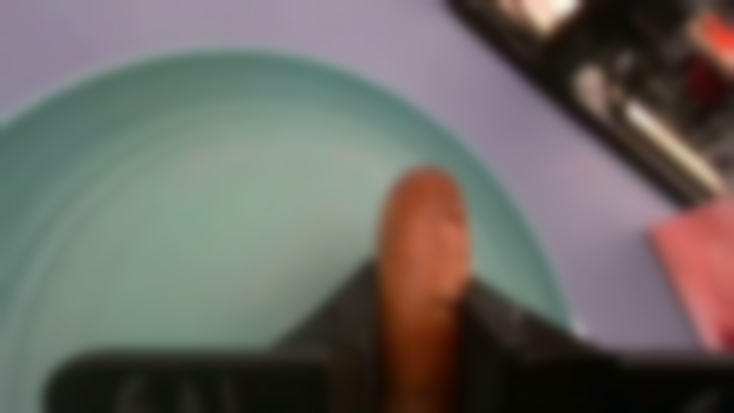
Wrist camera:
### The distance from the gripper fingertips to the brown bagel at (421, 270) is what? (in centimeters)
Around 2.6cm.

